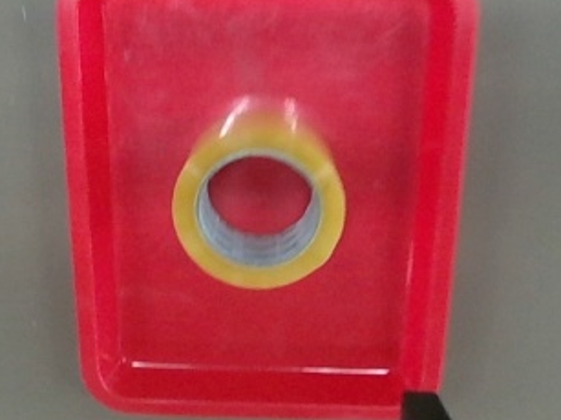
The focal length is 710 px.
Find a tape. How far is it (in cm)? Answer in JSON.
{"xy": [243, 258], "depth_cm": 48.2}
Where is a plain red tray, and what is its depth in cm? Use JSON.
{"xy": [170, 39], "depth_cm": 47.9}
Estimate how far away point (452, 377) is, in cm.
54.6
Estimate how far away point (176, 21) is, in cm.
47.5
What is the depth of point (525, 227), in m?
0.509
